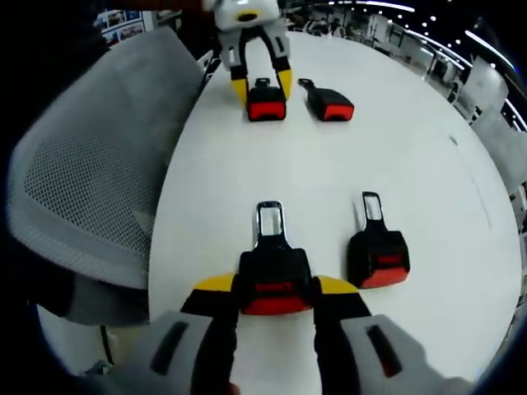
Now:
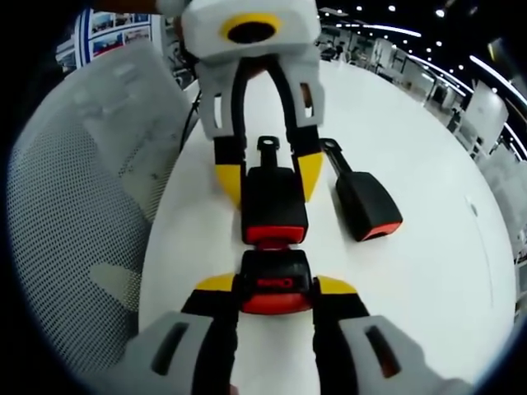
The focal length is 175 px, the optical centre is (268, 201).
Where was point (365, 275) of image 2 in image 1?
[331, 138]
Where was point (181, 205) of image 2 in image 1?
[204, 116]
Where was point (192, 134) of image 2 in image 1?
[207, 86]
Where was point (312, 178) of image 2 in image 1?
[288, 83]
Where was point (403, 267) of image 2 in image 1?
[367, 141]
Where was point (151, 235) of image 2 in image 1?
[183, 133]
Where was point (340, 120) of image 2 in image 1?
[317, 71]
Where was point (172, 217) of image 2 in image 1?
[198, 122]
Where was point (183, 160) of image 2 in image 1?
[203, 98]
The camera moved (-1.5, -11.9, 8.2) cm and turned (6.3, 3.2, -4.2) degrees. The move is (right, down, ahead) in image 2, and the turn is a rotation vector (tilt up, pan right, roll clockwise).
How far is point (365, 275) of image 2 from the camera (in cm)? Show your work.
Match in image 1: (331, 138)
Lens distortion: too large to triangulate
Depth by eye: about 13.1 cm
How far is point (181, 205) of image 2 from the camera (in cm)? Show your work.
Match in image 1: (204, 116)
Lens distortion: too large to triangulate
Depth by eye: about 16.5 cm
